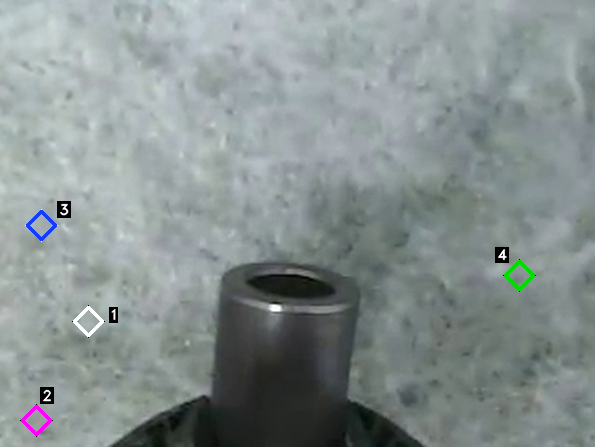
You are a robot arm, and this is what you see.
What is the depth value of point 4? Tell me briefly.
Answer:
About 13.6 cm from the camera.
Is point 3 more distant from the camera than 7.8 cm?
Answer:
yep
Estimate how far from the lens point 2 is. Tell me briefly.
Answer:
Looks like 13.5 cm.
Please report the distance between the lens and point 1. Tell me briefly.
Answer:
Its depth is about 13.4 cm.
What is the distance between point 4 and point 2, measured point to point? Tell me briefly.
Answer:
It comes to 8.2 cm.
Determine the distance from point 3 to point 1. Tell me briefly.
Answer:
1.7 cm or so.
